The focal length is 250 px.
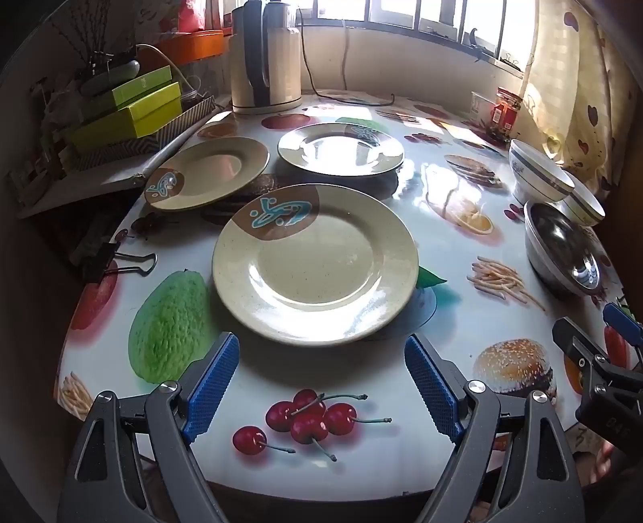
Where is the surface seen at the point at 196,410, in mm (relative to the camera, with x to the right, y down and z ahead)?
(-40, 46, 64)

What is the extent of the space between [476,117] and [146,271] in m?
0.726

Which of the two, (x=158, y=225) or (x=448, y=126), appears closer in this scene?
(x=158, y=225)

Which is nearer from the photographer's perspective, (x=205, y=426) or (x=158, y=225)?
(x=205, y=426)

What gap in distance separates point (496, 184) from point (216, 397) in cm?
38.9

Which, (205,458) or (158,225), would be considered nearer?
(205,458)

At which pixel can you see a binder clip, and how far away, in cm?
(117,264), 17.9 cm

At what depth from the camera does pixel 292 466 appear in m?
0.100

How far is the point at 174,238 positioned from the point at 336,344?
171 millimetres

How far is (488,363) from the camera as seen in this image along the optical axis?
0.132m

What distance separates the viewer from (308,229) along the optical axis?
19.6cm

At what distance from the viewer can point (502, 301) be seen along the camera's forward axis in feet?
0.528

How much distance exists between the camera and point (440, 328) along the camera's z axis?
0.491 ft

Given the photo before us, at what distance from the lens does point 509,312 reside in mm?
155

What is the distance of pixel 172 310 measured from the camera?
0.508 feet

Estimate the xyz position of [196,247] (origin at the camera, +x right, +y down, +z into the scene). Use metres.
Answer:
(-0.104, -0.019, 0.190)

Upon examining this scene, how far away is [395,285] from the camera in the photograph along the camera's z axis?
0.158 m
